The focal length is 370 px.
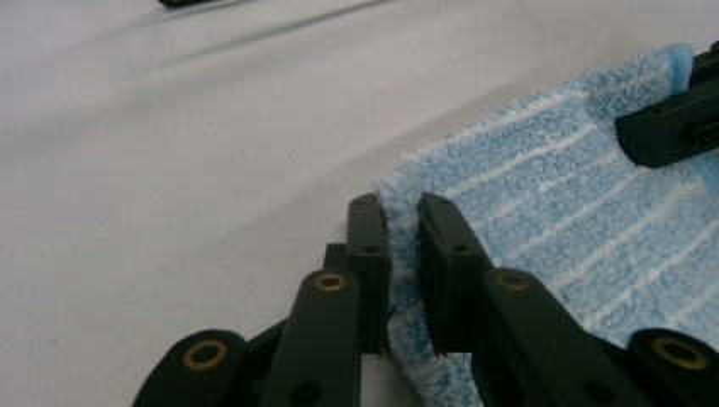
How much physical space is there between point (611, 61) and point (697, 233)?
0.408 ft

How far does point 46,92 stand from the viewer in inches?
4.64

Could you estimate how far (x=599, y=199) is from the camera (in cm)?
11.0

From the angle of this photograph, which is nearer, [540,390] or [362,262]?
[540,390]

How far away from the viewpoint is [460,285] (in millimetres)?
74

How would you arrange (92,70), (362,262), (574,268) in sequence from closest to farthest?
1. (362,262)
2. (574,268)
3. (92,70)

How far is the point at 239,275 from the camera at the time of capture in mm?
108

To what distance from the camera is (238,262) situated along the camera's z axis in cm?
10.9

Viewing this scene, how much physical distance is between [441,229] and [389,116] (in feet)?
0.249

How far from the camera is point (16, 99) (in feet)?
0.376

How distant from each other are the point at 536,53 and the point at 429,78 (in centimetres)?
6.8

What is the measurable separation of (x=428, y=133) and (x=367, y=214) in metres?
0.066

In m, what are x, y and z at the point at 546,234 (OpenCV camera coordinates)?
(0.051, 0.009, 0.101)

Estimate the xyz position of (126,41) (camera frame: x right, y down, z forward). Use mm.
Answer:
(-85, -59, 133)

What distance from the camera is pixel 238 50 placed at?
143 millimetres

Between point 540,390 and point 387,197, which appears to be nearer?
point 540,390

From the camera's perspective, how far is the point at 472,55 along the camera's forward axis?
173 mm

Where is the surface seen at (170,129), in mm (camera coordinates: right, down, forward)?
(-63, -25, 122)

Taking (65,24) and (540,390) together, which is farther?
(65,24)

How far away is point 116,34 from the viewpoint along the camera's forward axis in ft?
0.437

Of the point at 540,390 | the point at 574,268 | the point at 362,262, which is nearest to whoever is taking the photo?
the point at 540,390

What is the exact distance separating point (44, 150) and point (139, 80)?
0.120ft

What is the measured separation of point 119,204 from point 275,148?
0.050 m
